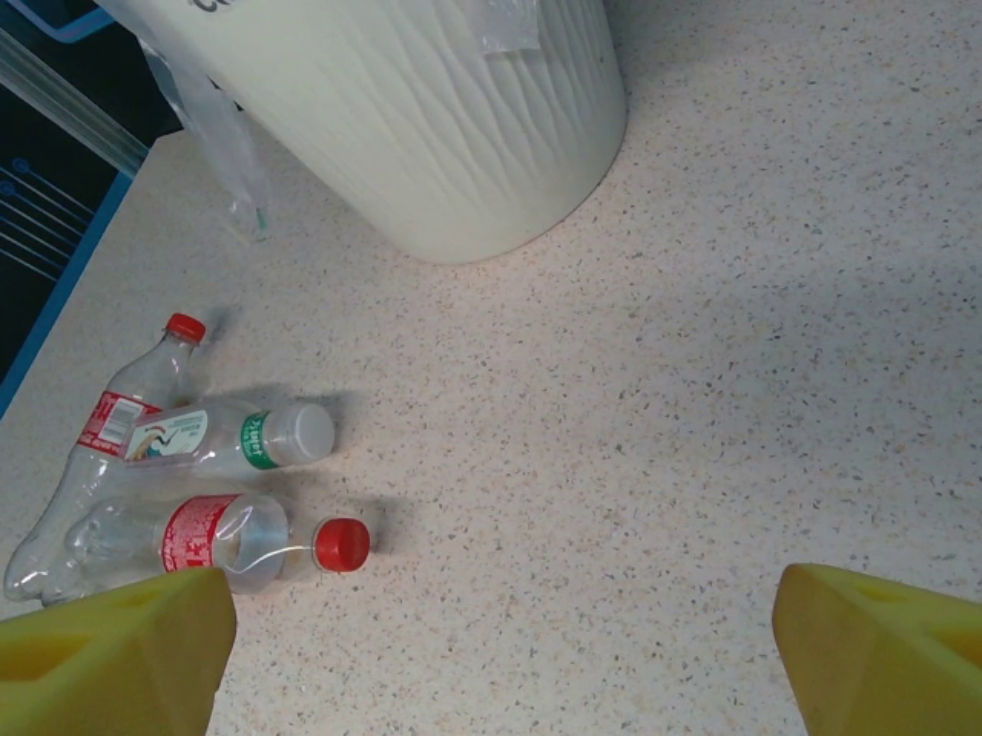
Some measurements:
Q1. With fingers that open to 13 millimetres, is the red cap located at x=342, y=543 narrow enough for the gripper to close around it? Answer yes or no.
A1. No.

Q2. right or left: to end up in the horizontal centre of the frame, which way does the red cap located at x=342, y=543 move?
A2. right

Q3. To place the off-white bin located at x=462, y=149 at the red cap located at x=342, y=543, would a person move it down or up in the picture?
A3. down

